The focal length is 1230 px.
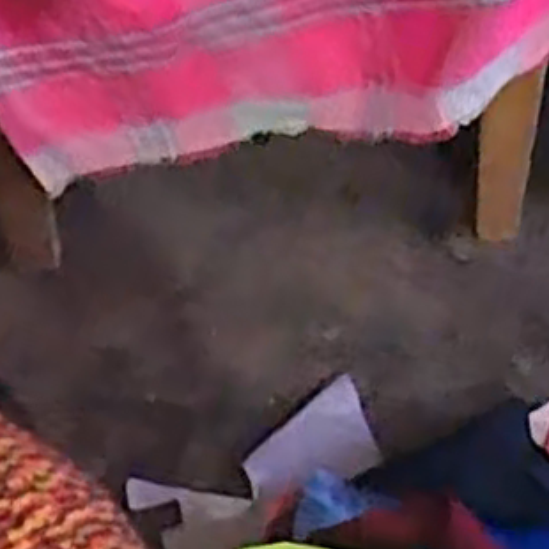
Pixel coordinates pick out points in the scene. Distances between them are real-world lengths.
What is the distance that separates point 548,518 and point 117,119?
37.2 centimetres

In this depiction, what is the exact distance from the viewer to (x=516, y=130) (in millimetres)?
884

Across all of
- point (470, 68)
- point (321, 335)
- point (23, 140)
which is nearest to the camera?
point (470, 68)

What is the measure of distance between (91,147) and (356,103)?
7.16 inches

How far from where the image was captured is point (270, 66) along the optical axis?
0.782 m

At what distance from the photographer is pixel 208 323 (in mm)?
920

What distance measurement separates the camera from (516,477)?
74.3 centimetres

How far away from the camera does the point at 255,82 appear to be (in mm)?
788

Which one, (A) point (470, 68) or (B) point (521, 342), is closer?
(A) point (470, 68)

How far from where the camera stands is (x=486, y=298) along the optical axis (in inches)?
36.14

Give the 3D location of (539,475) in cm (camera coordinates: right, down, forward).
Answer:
(16.7, 12.7, 76.3)

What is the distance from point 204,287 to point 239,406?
10.7 cm

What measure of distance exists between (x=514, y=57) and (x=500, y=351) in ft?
0.852

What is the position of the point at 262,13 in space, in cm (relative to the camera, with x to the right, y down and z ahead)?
(-0.6, -15.6, 76.1)

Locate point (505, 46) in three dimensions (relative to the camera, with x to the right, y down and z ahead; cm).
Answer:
(12.9, -12.7, 69.4)

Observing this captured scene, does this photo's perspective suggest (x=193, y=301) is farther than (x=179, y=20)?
Yes

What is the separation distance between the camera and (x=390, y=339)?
0.902m

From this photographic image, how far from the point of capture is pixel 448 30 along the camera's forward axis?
709 millimetres

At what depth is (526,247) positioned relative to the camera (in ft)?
3.019

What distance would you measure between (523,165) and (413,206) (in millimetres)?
91

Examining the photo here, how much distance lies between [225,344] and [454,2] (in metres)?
0.330

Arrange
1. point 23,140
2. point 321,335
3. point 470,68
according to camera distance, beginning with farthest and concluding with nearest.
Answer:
point 321,335, point 23,140, point 470,68
